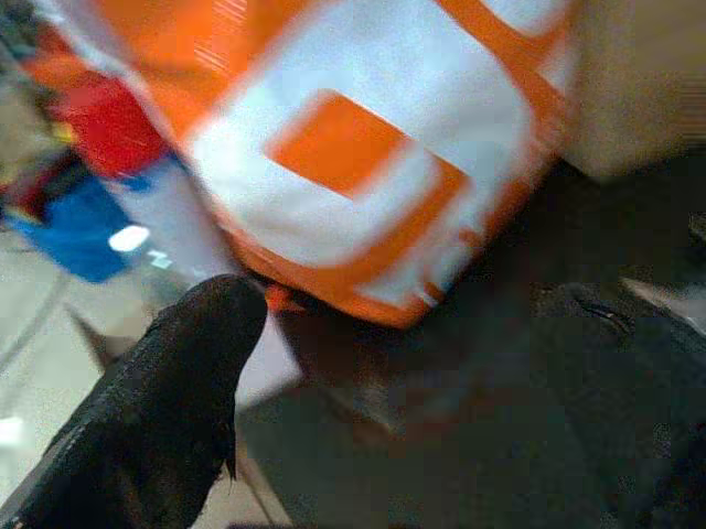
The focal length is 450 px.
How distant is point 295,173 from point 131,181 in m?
0.144

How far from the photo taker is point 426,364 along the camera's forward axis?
329 millimetres

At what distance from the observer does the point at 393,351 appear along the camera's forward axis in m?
0.343

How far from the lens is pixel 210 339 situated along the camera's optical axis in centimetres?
7.7

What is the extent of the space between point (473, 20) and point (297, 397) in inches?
10.87

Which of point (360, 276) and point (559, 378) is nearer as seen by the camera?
point (559, 378)

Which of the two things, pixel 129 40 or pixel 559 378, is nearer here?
pixel 559 378

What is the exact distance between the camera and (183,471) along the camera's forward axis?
69mm

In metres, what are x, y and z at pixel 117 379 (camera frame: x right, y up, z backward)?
(-0.034, -0.016, -0.063)

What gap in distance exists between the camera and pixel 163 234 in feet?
1.193

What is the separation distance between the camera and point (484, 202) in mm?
328

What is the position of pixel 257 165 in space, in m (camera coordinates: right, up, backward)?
(-0.055, 0.056, -0.249)

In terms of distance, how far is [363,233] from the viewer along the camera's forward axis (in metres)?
0.285

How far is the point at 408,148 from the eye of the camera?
0.263 metres

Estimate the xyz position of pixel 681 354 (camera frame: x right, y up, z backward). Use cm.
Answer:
(4.9, -1.3, -6.7)

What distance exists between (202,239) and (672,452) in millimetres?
359

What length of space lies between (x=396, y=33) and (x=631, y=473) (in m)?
0.223

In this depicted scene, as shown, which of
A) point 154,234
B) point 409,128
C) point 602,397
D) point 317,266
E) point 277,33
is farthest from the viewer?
point 154,234

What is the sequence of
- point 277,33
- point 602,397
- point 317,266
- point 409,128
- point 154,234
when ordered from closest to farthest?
point 602,397, point 277,33, point 409,128, point 317,266, point 154,234

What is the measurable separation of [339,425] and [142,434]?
0.890 ft

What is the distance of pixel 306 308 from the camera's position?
0.384 metres

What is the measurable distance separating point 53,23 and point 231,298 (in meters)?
0.218

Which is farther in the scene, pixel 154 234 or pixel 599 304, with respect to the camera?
pixel 154 234
